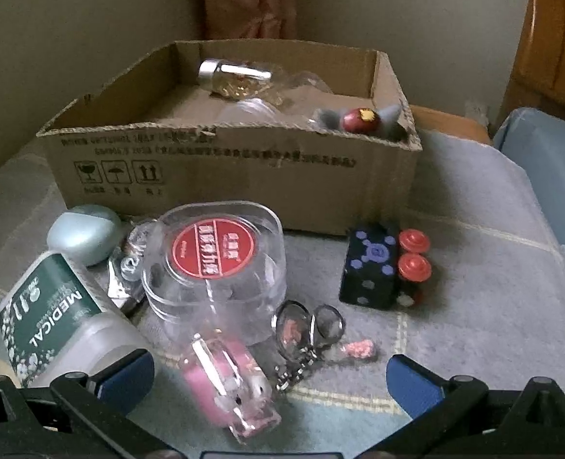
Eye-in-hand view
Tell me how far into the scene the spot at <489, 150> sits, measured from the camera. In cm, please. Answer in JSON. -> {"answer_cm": 35.9}
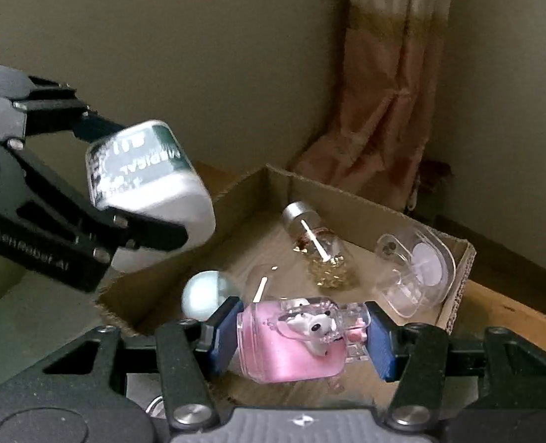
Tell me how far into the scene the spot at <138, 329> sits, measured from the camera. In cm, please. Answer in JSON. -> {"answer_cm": 31.9}
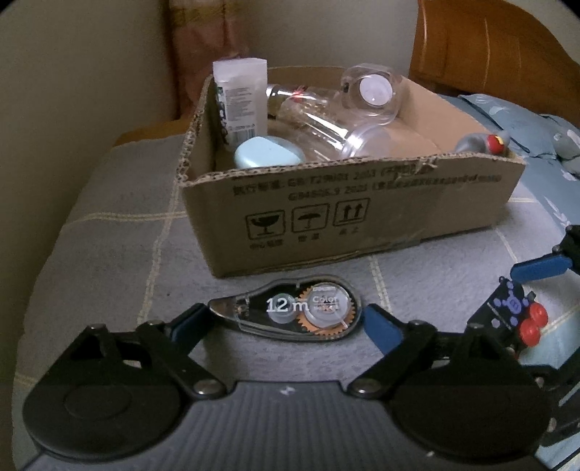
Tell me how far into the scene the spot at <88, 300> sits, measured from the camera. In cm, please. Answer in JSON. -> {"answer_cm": 15.2}
